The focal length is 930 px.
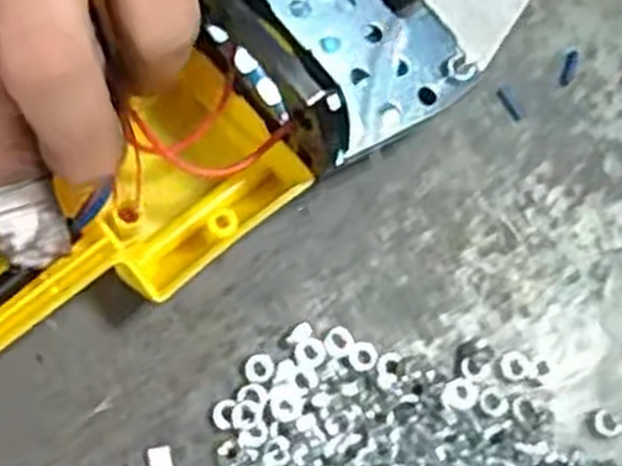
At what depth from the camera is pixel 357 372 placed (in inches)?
9.30

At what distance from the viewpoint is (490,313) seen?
0.255m

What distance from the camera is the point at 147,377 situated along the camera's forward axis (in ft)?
0.750

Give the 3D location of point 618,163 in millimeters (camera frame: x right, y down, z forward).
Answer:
(82, -20, 273)

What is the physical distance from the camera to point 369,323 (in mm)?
245

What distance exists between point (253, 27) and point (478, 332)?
0.100 m

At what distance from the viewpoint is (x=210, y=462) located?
226 millimetres

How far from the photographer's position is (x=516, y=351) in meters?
0.252

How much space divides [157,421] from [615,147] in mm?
146

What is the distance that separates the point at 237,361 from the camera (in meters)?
0.234

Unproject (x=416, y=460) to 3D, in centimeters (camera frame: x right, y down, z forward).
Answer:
(2.3, 5.2, 22.9)

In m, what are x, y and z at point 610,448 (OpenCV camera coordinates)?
(0.071, 0.052, 0.250)

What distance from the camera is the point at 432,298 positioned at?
0.824 feet

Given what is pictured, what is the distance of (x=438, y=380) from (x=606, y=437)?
0.141 feet

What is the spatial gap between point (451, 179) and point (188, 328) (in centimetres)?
8.3

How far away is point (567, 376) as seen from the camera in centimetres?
25.4
